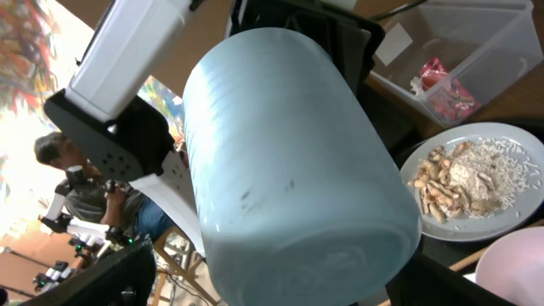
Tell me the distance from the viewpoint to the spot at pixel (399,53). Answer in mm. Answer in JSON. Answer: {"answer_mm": 690}
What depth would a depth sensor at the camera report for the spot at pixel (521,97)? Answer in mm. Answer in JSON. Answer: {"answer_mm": 402}
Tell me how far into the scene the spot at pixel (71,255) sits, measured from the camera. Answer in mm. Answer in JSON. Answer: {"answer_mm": 3398}
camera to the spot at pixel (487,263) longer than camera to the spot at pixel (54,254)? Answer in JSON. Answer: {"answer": false}
